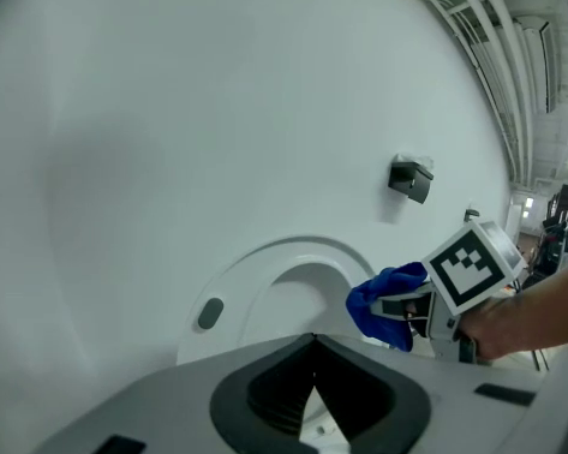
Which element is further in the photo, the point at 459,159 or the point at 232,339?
the point at 459,159

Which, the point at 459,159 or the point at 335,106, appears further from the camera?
the point at 459,159

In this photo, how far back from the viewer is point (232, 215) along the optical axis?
0.460 meters

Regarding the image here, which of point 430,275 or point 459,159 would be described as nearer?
point 430,275

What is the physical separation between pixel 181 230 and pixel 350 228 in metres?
0.512

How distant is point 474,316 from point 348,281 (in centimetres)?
17.9

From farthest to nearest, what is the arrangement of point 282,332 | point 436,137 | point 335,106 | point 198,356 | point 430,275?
1. point 436,137
2. point 335,106
3. point 282,332
4. point 198,356
5. point 430,275

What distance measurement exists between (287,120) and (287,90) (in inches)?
3.44

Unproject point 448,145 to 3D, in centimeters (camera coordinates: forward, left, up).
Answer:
(77.9, -95.1, 51.9)

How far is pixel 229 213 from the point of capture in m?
0.456

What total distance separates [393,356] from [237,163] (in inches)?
18.31

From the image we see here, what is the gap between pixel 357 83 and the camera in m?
0.503

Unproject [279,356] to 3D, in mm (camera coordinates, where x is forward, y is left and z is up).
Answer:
(75, 4, -62)

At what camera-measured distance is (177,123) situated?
0.371 metres

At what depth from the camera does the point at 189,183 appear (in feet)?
1.341

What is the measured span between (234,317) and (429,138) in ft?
3.532

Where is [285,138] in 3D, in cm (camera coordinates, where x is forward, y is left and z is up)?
(46.8, 0.1, 23.7)

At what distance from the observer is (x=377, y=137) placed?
57.5 centimetres

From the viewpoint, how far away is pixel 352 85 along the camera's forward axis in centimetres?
50.0

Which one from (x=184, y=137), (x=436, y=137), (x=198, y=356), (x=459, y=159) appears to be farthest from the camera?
(x=459, y=159)

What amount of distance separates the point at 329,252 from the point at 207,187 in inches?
13.01

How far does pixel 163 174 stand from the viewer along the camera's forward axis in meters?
0.384

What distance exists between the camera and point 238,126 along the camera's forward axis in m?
0.422
